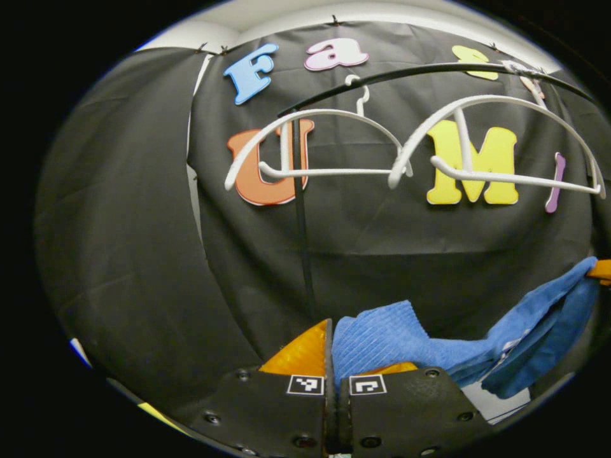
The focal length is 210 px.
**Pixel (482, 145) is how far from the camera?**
roughly 38.9 cm

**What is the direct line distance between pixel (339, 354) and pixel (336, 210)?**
roughly 51.6 cm

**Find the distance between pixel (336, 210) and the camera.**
roughly 57.7 cm

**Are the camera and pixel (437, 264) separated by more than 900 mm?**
no

